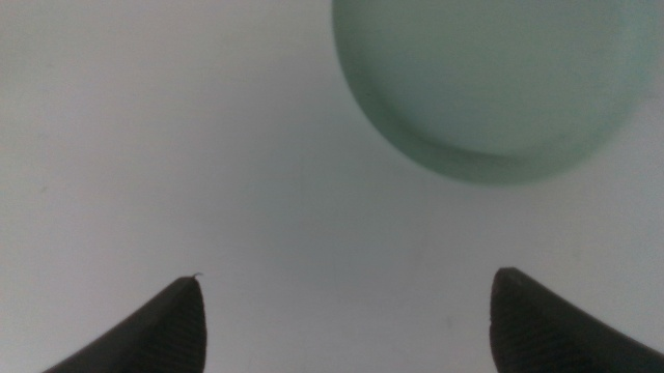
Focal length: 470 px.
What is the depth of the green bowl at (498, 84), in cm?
28.6
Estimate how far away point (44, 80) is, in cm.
25.9
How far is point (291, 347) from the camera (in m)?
0.28
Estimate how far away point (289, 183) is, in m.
0.27
